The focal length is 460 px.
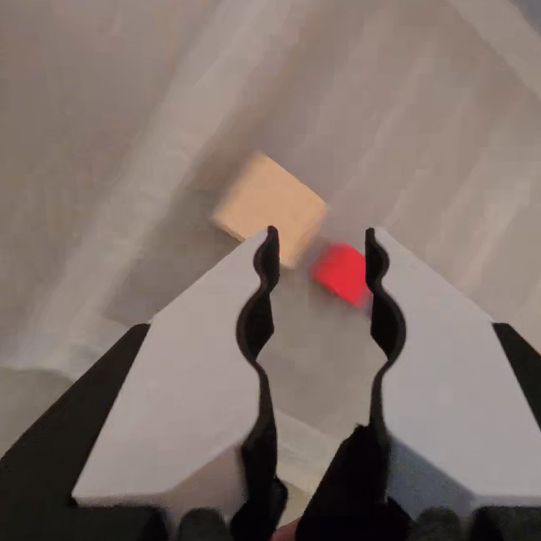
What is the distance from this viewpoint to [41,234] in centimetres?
23.9

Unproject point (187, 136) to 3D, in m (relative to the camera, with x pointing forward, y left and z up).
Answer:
(0.248, 0.042, 0.071)

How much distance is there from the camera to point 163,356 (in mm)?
88

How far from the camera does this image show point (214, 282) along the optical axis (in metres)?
0.11

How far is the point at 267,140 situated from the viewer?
0.840 feet

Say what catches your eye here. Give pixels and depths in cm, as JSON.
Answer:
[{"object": "wooden cube", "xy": [269, 197], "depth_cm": 21.9}, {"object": "red cube", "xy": [339, 277], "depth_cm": 24.3}]

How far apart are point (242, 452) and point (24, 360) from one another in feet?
0.69

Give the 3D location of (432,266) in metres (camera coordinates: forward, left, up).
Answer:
(0.286, -0.106, 0.003)

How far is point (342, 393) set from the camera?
28.1 cm

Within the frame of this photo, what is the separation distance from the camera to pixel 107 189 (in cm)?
24.3

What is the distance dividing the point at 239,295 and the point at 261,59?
19.1 cm

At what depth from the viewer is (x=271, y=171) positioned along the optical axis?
21.7cm

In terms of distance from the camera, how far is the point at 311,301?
27.1 centimetres
